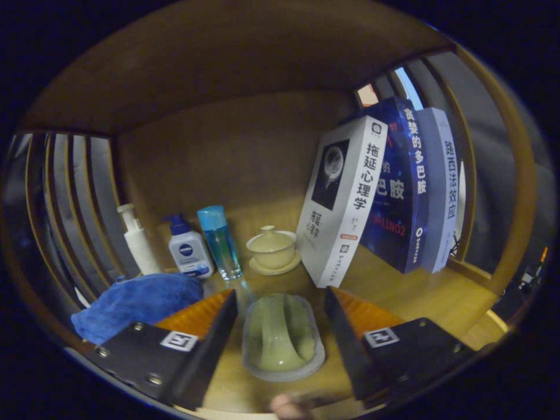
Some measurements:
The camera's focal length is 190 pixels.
how far is the blue-capped white bottle near column 188, row 251 from the white pump bottle near column 137, row 242 in real life
[a] 10.3 cm
[b] 37.6 cm
[c] 19.6 cm
a

Distance of the blue cloth near column 137, row 303 from the lens?
[a] 6.5 cm
[b] 31.0 cm
[c] 14.2 cm
c

For the white pump bottle near column 137, row 242 and the surface at column 406, row 170, whose distance to the camera is larger?
[a] the surface at column 406, row 170
[b] the white pump bottle near column 137, row 242
b

How far is the surface at column 406, row 170 located from the wooden countertop near column 429, row 297?
[a] 8.7 cm
[b] 26.0 cm
[c] 18.1 cm
[d] 12.6 cm
c

Which of the wooden countertop near column 429, row 297 and the blue-capped white bottle near column 188, row 251 is at the front, depth-wise?
[a] the blue-capped white bottle
[b] the wooden countertop
b

what depth is the pale lidded cup near column 272, row 248 at
[a] 26.0 cm
[b] 46.4 cm
a

Estimate the distance between the camera and the surface at column 241, row 94.
[a] 50.3 cm
[b] 30.9 cm
b

